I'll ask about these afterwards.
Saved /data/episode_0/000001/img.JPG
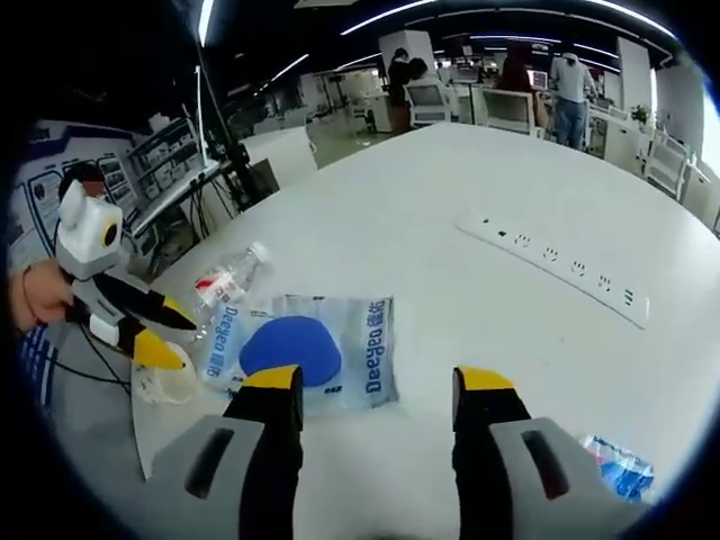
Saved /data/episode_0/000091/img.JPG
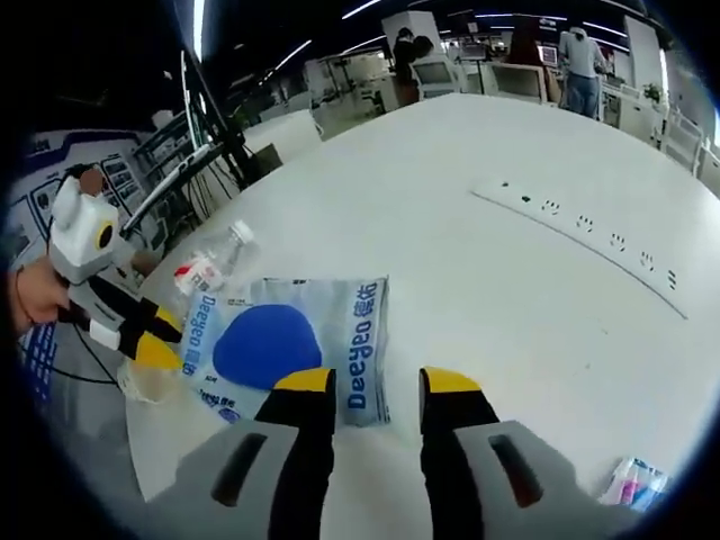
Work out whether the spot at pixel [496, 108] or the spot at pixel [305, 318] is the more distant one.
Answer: spot at pixel [496, 108]
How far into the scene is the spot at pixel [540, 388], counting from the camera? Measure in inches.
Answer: 3.9
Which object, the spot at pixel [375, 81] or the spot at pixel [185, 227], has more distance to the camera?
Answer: spot at pixel [375, 81]
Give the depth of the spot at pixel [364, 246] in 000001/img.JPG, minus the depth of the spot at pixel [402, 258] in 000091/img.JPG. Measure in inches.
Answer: 4.5
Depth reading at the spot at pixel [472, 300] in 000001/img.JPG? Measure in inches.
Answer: 8.5
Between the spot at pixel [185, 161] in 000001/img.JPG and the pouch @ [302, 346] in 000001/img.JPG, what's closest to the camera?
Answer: pouch @ [302, 346] in 000001/img.JPG
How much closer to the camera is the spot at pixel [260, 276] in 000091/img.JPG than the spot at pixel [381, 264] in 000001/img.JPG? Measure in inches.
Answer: 1.8
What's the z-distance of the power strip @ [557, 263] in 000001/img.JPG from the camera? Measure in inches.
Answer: 8.6
